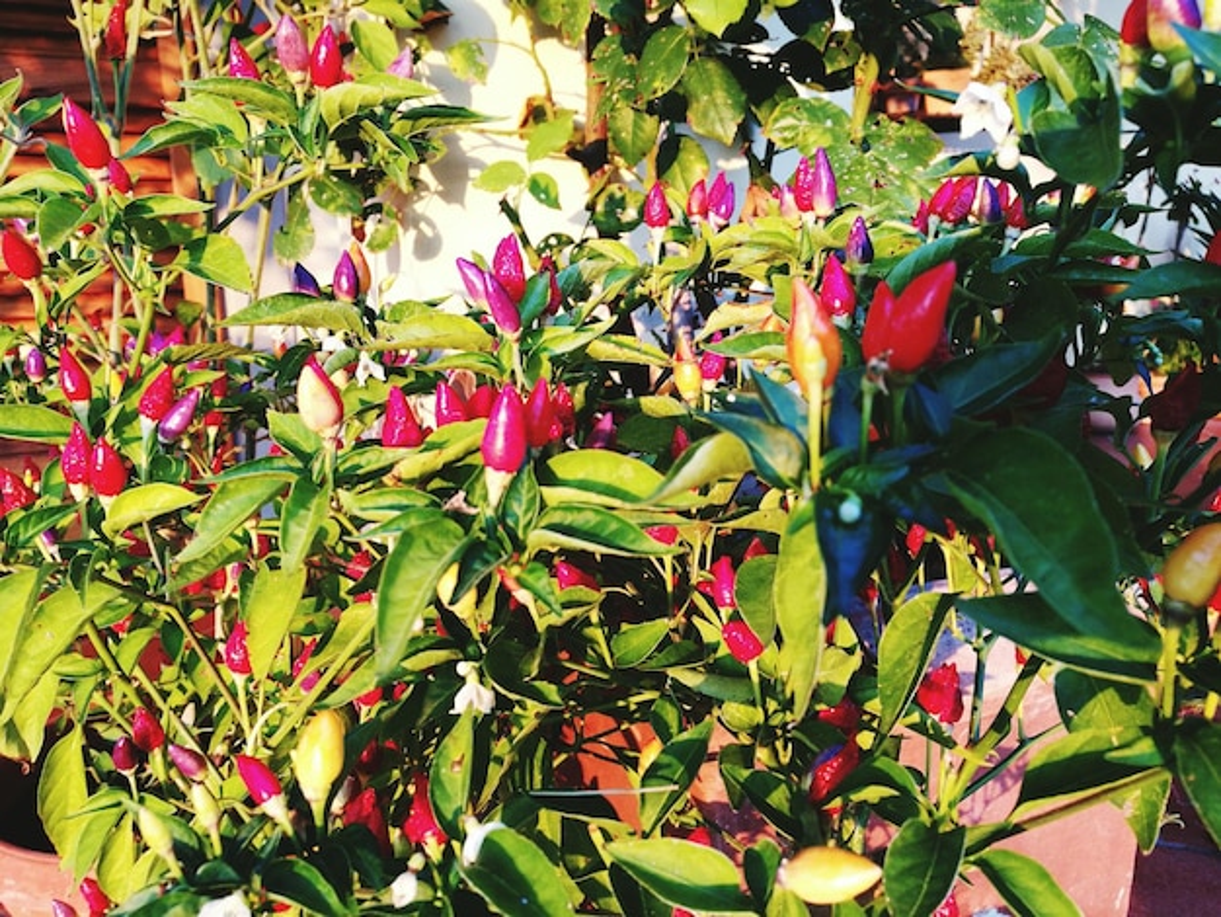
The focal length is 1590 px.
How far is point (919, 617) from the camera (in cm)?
40.1
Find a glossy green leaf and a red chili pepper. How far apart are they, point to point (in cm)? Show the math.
Glossy green leaf: at (800, 607), depth ~ 33.1 cm
Red chili pepper: at (909, 320), depth ~ 33.7 cm
Gap in the image plane ~ 6.5 cm
Depth gap = 33.7 - 33.1 = 0.6 cm
Total distance = sqrt(gap in the image plane**2 + depth gap**2) = sqrt(6.5**2 + 0.6**2) = 6.5 cm
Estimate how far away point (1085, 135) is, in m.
0.362
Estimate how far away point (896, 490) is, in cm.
33.0
